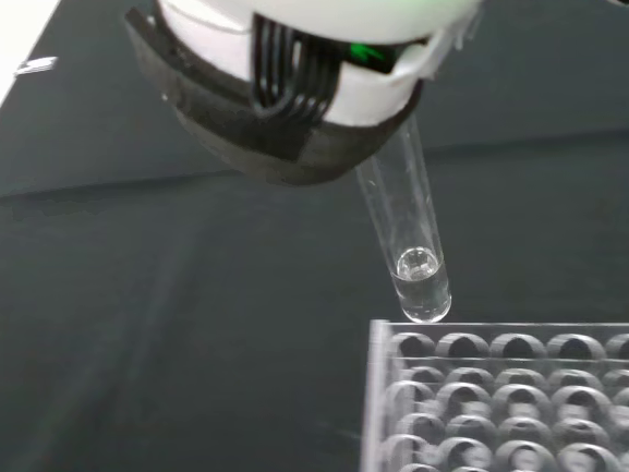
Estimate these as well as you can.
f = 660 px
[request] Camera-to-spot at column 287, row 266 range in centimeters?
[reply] 45.2 cm.
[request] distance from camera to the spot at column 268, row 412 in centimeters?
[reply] 39.1 cm.
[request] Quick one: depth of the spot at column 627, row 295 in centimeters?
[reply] 37.5 cm.
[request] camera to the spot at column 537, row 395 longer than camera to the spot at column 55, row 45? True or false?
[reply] False.
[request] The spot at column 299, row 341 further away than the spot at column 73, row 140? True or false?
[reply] False.
